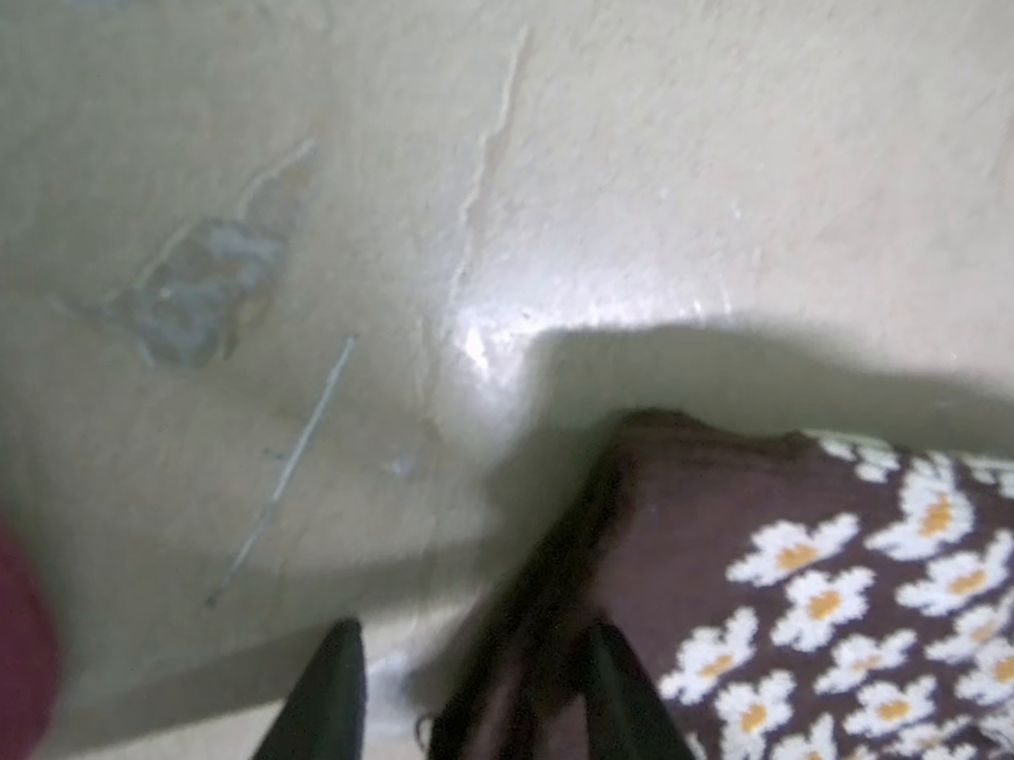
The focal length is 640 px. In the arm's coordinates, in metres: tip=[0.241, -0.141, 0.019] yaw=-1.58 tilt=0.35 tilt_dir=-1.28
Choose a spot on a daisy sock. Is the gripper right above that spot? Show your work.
Daisy sock: at (994, 614)
Where the gripper would land: (494, 658)
Offset right in the picture ≈ 0.098 m
Offset up in the picture ≈ -0.016 m (as if seen from straight overhead; perspective puts the point's pixel above the landing spot)
Picture right, in the arm's axes = (cos(yaw), sin(yaw)) = (cos(-1.58), sin(-1.58)) = (-0.009, -1.000)
Picture up, in the arm's axes = (-sin(yaw), cos(yaw)) = (1.000, -0.009)
Move = offset right × picture right + offset up × picture up = 0.098 × (-0.009, -1.000) + (-0.016) × (1.000, -0.009) = (-0.017, -0.098) m
Goal = tip + move = (0.241, -0.141) + (-0.017, -0.098) = (0.224, -0.239) m
Distance to move = √((-0.017)² + (-0.098)²) = 0.099 m
Lined up (within 0.02 m)? 0.099 ≥ 0.02, so no
